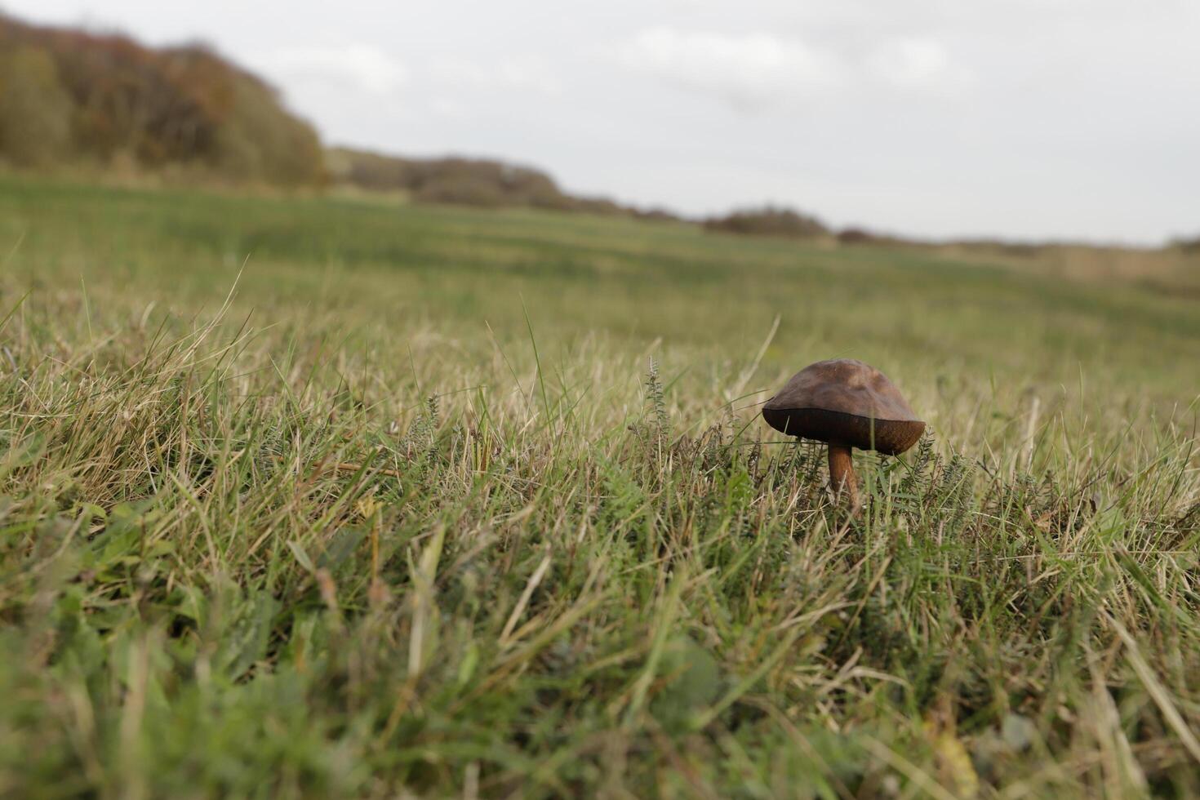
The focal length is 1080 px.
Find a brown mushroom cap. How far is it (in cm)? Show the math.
Position in the image: (845, 408)
Opposite edges: (771, 397), (924, 424)
Size in pixels = sqrt((924 - 771)^2 + (424 - 397)^2) = 155 px
Actual size ≈ 6.0 cm
Distance from the camera = focal length * actual size / size in pixels = 1080 * 6.0 / 155 = 41.8 cm
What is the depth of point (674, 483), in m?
0.422
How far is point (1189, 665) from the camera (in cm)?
41.0
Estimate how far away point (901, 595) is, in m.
0.414
